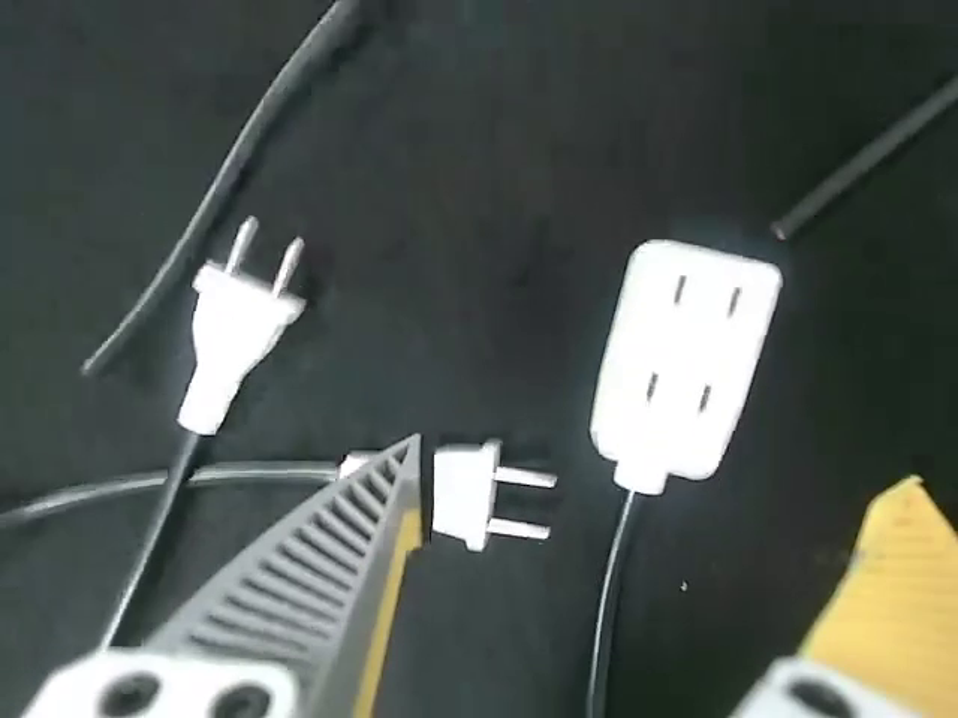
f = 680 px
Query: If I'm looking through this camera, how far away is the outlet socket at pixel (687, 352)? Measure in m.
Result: About 0.145 m
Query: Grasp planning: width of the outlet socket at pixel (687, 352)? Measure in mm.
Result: About 31 mm
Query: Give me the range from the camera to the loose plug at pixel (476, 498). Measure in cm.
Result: About 16.2 cm
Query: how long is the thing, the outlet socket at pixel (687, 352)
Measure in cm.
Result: About 5.7 cm
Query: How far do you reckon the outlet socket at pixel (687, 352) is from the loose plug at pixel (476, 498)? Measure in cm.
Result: About 5.9 cm
